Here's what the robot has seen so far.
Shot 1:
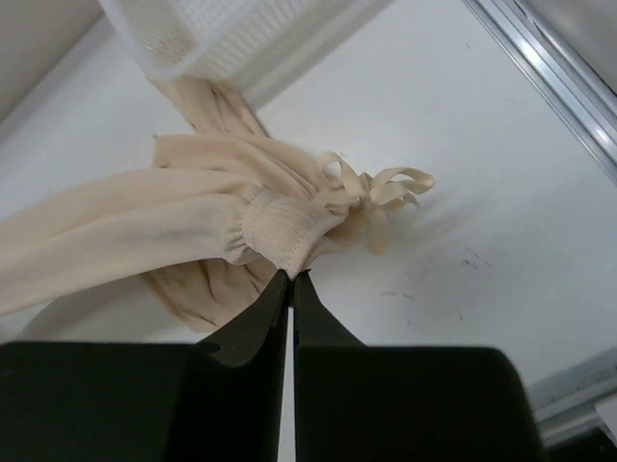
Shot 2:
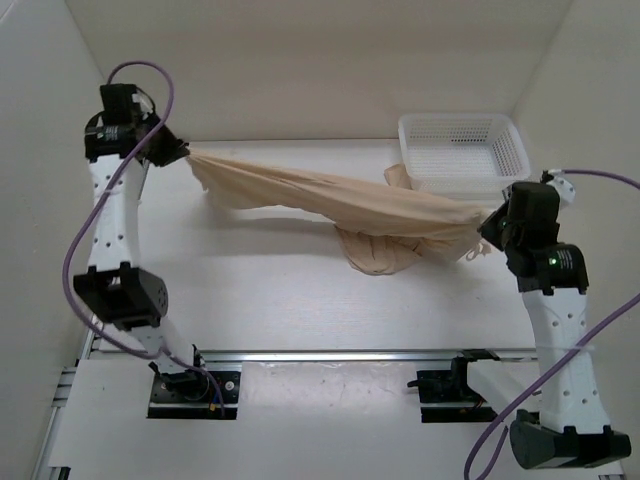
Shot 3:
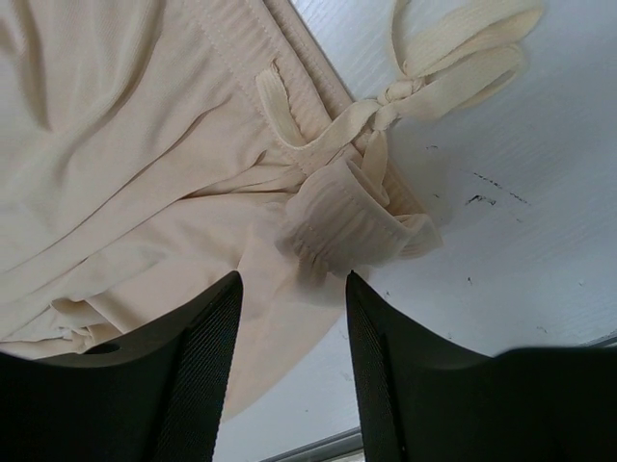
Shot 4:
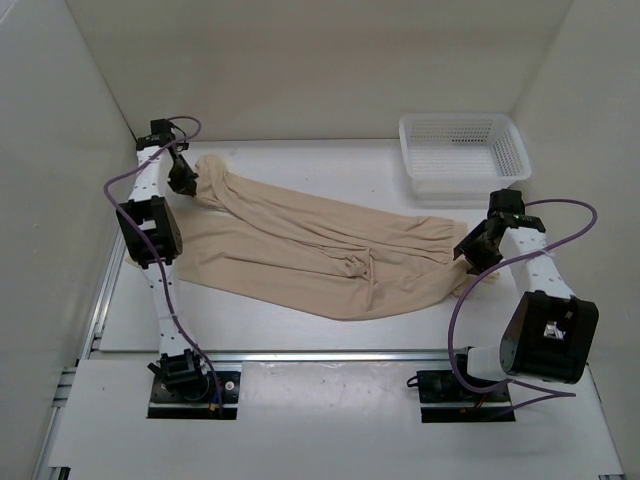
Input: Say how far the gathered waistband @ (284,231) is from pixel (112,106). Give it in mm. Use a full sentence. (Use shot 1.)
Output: Measured point to point, the gathered waistband @ (284,231) and pixel (112,106) are 505 mm apart.
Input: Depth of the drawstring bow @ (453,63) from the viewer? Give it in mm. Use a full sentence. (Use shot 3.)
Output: In camera coordinates, the drawstring bow @ (453,63) has a depth of 169 mm.
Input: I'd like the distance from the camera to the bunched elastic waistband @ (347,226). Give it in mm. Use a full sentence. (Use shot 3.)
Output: The bunched elastic waistband @ (347,226) appears at a camera distance of 150 mm.
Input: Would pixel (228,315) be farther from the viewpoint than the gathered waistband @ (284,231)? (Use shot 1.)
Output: yes
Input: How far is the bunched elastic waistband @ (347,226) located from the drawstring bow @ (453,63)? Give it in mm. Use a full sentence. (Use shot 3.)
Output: The Euclidean distance from the bunched elastic waistband @ (347,226) to the drawstring bow @ (453,63) measures 92 mm.
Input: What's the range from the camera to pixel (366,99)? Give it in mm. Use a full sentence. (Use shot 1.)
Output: Pixel (366,99) is at a depth of 417 mm.
